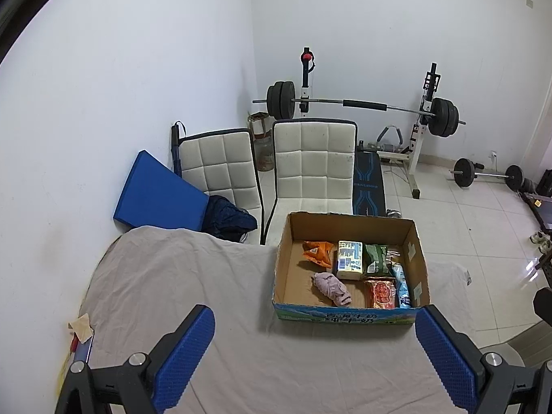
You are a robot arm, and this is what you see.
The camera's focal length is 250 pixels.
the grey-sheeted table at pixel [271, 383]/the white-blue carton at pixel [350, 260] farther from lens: white-blue carton
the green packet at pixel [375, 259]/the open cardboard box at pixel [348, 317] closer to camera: open cardboard box
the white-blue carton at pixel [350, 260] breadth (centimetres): 6
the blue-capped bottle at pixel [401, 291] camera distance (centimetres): 57
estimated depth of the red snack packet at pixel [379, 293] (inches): 22
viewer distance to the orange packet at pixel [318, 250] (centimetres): 61
